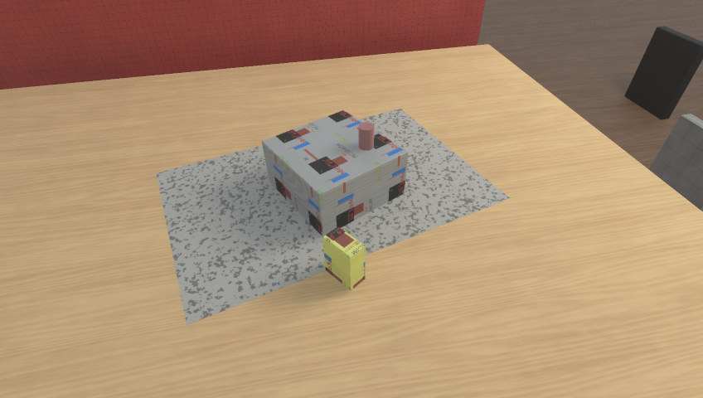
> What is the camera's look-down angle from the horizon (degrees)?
41 deg.
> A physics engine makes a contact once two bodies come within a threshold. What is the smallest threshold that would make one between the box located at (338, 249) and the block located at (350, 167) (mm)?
39 millimeters.
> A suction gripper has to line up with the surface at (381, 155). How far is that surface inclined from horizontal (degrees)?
0 deg.
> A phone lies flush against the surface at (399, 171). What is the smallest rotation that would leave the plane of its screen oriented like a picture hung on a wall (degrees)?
0 deg.
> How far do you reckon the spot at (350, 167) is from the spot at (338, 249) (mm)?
114 millimeters.
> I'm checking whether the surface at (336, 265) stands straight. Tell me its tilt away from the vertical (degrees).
0 deg.
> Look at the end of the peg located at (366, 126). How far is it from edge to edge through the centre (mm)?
19 millimeters.
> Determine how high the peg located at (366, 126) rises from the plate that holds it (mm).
28 millimeters.
